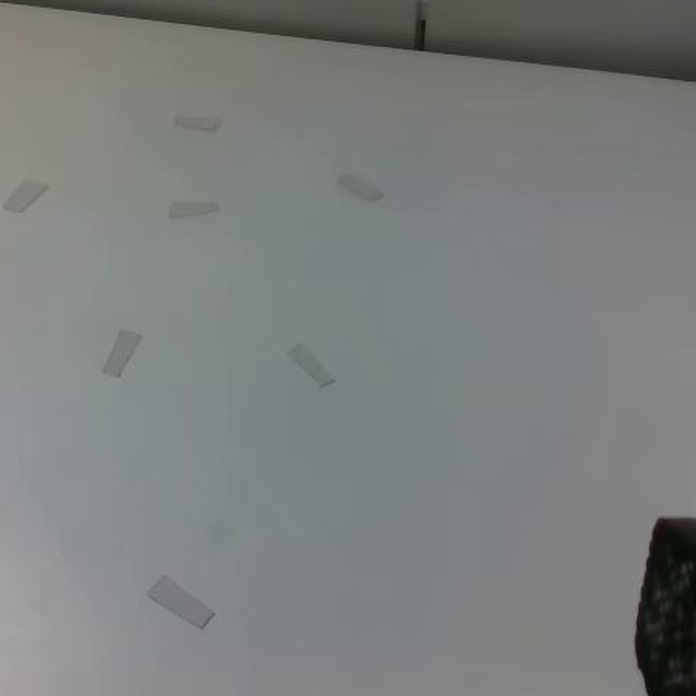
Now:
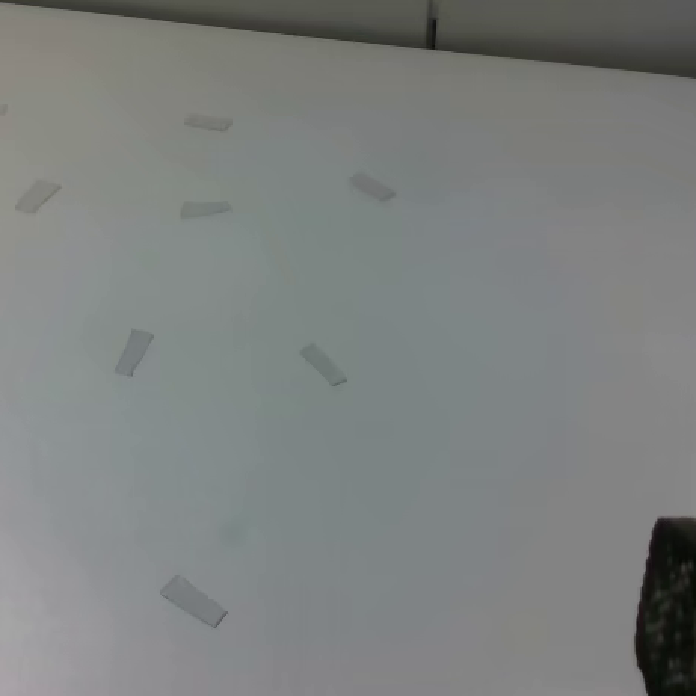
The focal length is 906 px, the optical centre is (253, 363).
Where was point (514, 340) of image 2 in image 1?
[500, 341]
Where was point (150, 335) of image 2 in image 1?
[138, 336]
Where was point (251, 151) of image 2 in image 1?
[240, 152]
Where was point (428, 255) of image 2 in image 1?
[415, 257]
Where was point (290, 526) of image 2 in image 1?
[277, 527]
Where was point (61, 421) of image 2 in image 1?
[48, 422]
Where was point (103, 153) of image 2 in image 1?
[92, 153]
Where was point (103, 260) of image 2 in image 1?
[91, 260]
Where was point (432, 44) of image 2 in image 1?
[421, 45]
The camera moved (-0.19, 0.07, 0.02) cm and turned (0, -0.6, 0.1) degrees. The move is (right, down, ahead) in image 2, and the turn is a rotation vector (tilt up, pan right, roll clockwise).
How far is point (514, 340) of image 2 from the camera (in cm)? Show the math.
Match in image 1: (500, 341)
Lens distortion: small
With the camera's turn undone = (500, 341) rotated by (0, 0.6, -0.1) degrees = (510, 340)
Parallax in x = 510 − 514 = -4 px, too small to triangulate
Estimated depth ≈ 49.3 cm
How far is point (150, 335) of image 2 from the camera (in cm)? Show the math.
Match in image 1: (138, 336)
Lens distortion: small
With the camera's turn undone = (138, 336) rotated by (0, 0.6, -0.1) degrees = (148, 336)
Parallax in x = 148 − 150 = -2 px, too small to triangulate
Estimated depth ≈ 51.3 cm
